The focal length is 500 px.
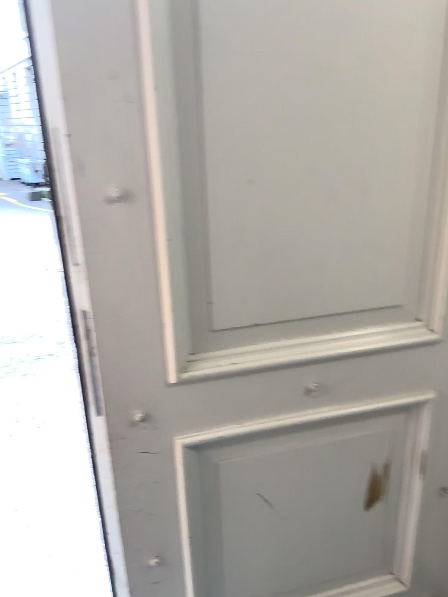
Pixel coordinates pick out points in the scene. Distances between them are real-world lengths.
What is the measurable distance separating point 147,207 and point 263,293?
0.27 metres

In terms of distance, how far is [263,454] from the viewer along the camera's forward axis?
104cm

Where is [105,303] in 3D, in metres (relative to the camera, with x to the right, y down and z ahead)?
(-0.20, 0.02, 0.84)

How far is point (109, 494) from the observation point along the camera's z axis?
3.23ft

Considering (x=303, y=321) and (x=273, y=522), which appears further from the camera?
(x=273, y=522)

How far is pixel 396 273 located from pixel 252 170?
36cm

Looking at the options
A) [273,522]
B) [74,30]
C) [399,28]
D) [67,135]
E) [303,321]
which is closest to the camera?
[74,30]

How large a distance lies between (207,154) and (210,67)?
13 centimetres

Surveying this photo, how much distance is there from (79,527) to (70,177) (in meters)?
1.81

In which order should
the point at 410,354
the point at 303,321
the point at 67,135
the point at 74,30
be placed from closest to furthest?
the point at 74,30 → the point at 67,135 → the point at 303,321 → the point at 410,354

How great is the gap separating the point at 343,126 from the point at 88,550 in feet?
6.07

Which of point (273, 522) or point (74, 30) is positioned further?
point (273, 522)

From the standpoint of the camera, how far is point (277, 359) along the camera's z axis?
0.95 m

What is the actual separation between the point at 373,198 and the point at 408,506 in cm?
76

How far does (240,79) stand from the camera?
2.58ft

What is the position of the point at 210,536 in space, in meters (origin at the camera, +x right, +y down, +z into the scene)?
(-0.03, 0.53, 1.08)

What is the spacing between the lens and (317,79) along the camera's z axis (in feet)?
2.67

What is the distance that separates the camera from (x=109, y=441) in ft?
3.05

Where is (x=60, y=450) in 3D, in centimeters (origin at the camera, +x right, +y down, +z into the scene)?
(-86, 84, 264)

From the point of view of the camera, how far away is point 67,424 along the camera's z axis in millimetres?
2865

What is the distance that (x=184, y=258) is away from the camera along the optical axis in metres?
0.86

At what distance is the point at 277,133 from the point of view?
0.83 m

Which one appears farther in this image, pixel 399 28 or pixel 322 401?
pixel 322 401
